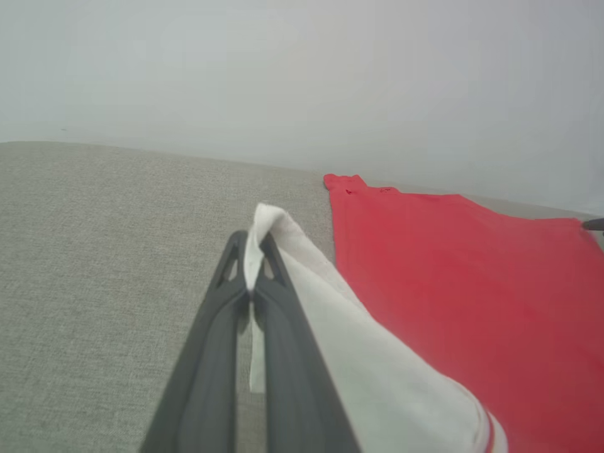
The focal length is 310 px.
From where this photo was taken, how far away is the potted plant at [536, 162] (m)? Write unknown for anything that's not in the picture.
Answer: unknown
